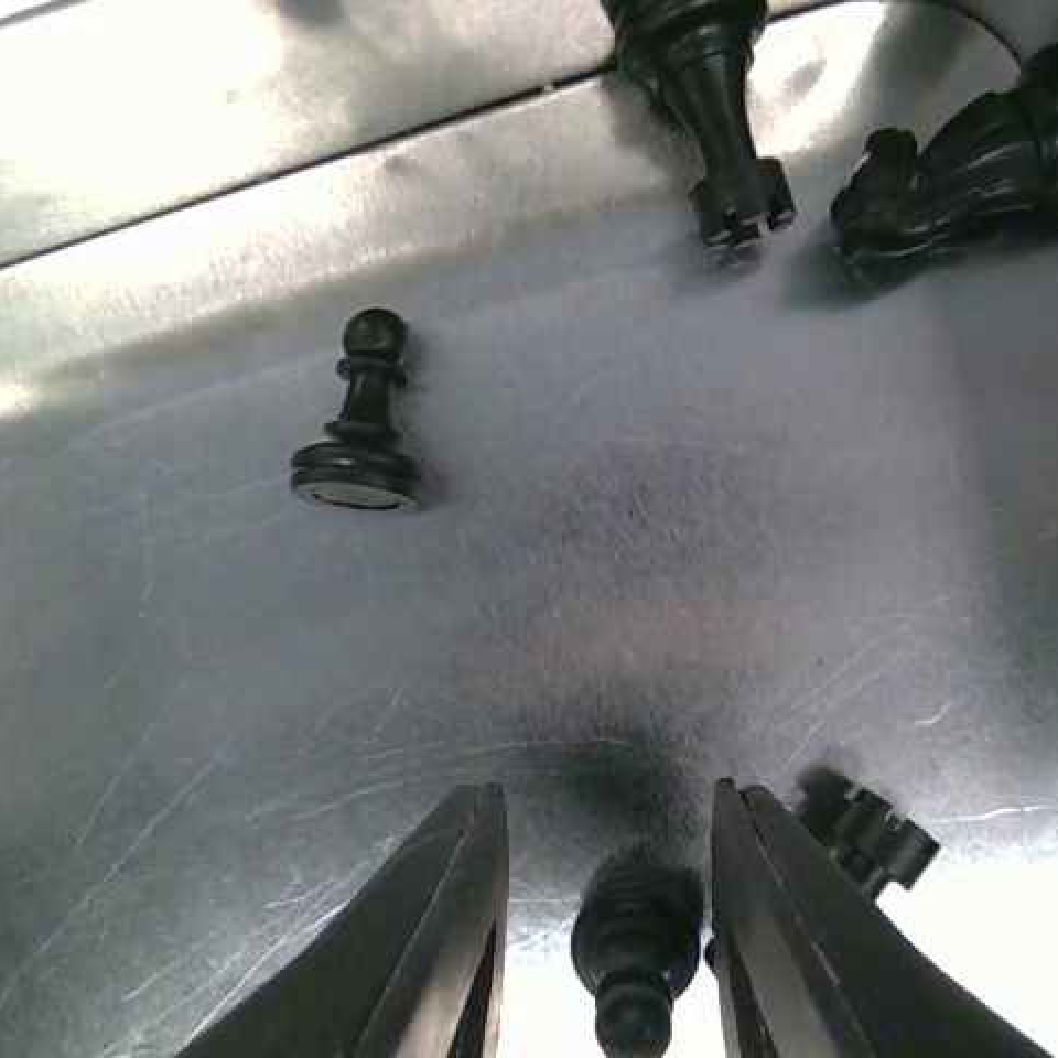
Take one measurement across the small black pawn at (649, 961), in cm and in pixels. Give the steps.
Real span ~ 1.5 cm
Edge pixels: (575, 954), (698, 966)
Span in the image = sqrt((698 - 575)**2 + (966 - 954)**2) = 124 px
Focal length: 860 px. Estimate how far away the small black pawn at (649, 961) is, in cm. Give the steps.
Distance from the camera = focal length * real span / span in the image = 860 * 1.5 / 124 = 10.4 cm
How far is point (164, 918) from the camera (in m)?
0.11
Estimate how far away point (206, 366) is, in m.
0.11
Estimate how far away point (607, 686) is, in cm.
10.9
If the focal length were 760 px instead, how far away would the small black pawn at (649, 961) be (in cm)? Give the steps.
Distance from the camera = focal length * real span / span in the image = 760 * 1.5 / 124 = 9.2 cm
